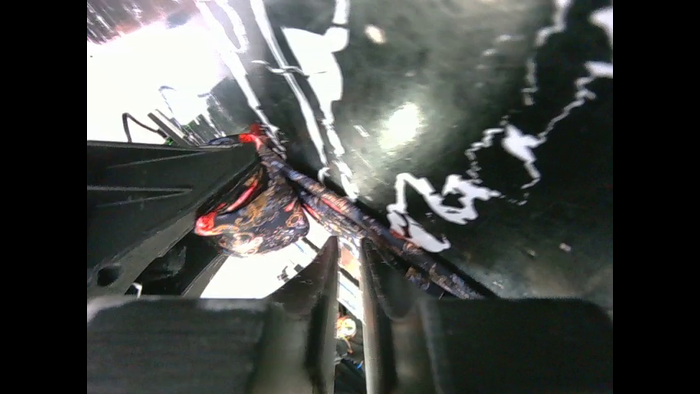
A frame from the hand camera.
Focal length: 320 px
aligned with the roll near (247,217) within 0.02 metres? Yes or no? no
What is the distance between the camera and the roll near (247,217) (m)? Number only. 0.147
